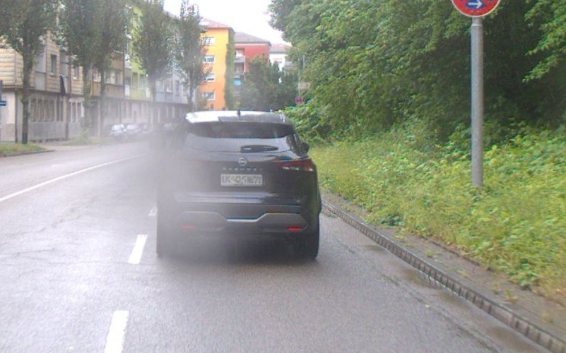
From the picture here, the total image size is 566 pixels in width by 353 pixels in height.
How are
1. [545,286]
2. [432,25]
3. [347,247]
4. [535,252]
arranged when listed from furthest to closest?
[432,25]
[347,247]
[535,252]
[545,286]

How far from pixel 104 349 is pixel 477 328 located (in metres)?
3.05

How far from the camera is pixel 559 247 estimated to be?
1049 cm

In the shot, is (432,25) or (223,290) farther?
(432,25)

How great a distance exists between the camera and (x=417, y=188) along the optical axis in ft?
50.8

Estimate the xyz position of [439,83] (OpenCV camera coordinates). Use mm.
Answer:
(2947, -1690, 22006)

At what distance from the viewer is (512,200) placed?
1253cm

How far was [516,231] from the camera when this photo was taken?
10.8 metres

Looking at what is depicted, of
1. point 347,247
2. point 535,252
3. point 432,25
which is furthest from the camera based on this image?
point 432,25

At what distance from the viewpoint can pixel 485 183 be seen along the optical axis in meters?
13.7

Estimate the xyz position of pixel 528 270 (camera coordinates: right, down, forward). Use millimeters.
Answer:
(2165, 781, 10425)

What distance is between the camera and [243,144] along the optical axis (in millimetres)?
11711

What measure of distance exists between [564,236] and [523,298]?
6.01 ft

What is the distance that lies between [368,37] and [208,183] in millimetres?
12876

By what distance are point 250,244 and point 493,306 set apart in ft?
9.60

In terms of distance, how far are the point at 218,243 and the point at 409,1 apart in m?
8.67

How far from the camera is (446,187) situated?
1498 centimetres

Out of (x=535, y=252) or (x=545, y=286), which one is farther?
(x=535, y=252)

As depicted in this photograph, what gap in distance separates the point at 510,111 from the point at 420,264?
9.76 metres

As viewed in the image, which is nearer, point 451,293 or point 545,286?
point 545,286

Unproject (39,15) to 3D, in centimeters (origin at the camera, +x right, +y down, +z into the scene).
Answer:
(-1213, -763, 5571)

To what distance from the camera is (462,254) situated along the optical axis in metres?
12.4

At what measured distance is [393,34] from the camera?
66.6ft
